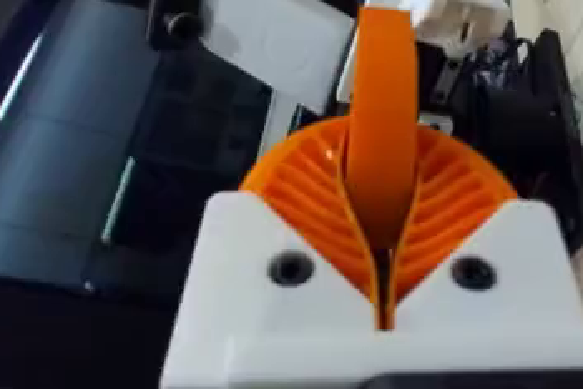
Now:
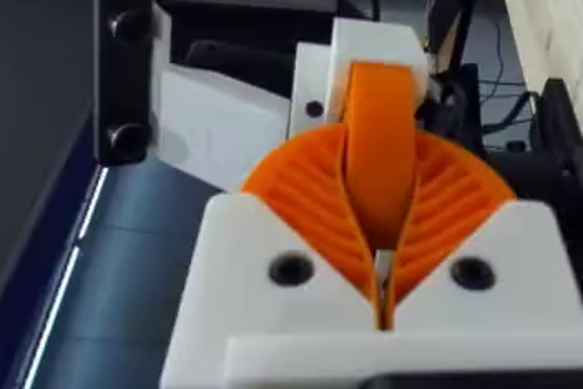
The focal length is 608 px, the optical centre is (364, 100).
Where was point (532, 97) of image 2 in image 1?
[524, 43]
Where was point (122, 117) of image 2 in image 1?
[178, 6]
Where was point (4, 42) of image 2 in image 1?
out of view
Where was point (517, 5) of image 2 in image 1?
out of view
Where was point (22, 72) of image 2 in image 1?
out of view
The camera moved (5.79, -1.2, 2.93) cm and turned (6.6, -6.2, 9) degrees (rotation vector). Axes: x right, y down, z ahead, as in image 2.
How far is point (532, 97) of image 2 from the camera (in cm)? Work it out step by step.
Same point in image 1: (524, 43)
Lens distortion: small
With the camera's turn undone = (524, 43) rotated by (-6.6, 6.2, -9) degrees = (589, 82)
Disparity in x = 589 - 532 = 57 px
Pixels from centre = 589 - 364 = 225 px
Depth = (focal length * move right - pixels from centre * move ahead) / disparity = (608 * 5.79 - 225 * 2.93) / 57 = (3520.32 - 659.25) / 57 = 2861.07 / 57 = 50.2 cm
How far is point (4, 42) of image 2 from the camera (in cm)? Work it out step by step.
Same point in image 1: out of view, so can't triangulate
Depth: about 307.8 cm
